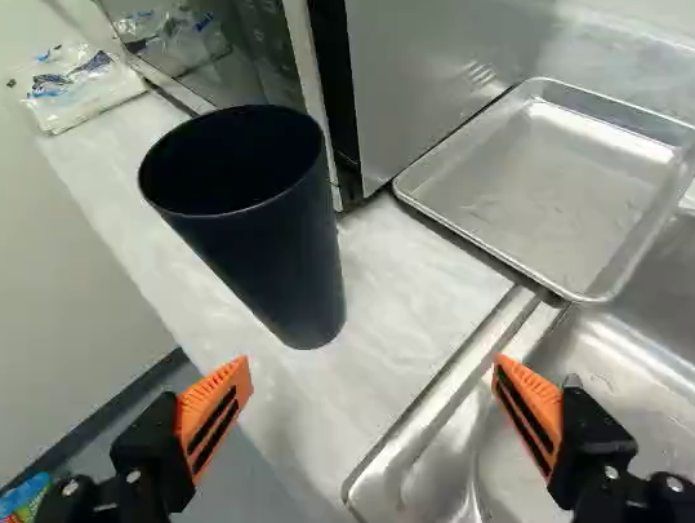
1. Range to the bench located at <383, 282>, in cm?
30.5
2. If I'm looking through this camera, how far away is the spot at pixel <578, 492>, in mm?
95
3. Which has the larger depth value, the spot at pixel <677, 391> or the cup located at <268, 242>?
spot at pixel <677, 391>
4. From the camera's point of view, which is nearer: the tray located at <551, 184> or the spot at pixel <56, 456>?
tray located at <551, 184>
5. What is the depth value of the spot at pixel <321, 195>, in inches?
6.4
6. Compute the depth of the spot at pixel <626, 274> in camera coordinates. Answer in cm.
24.2
